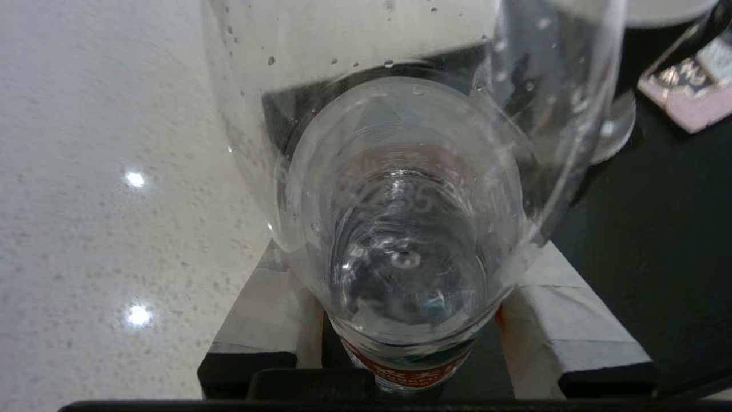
Measured from the camera, the point at [639, 228] is 243 mm away.
From the viewpoint, the point at [113, 102] is farther than the point at [166, 381] by approximately 109 mm.
Judging by eye, the point at [679, 382] is 203 mm from the camera.
The picture puts the point at [128, 269] at a depth of 250 mm.
